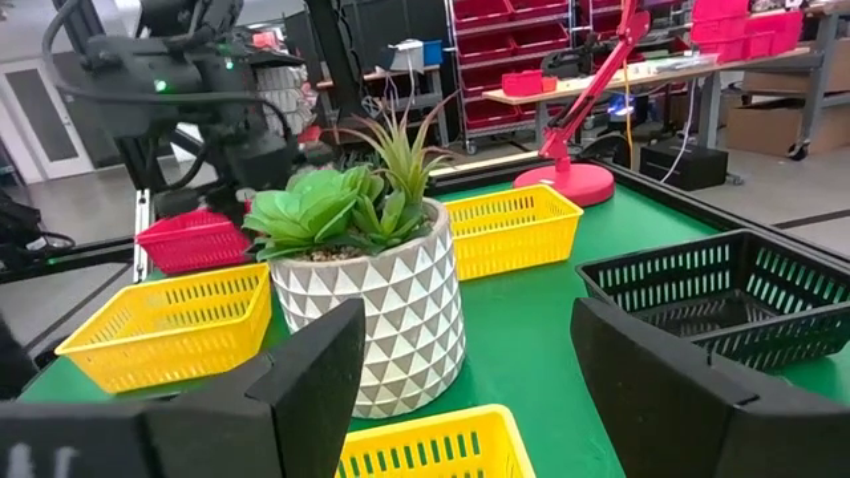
Input: What is the vector from the point where the gripper's fingertips close together to the potted succulent? Camera axes: x right, y down, z forward. Unit: cm.
Output: (-5.8, -2.5, 17.4)
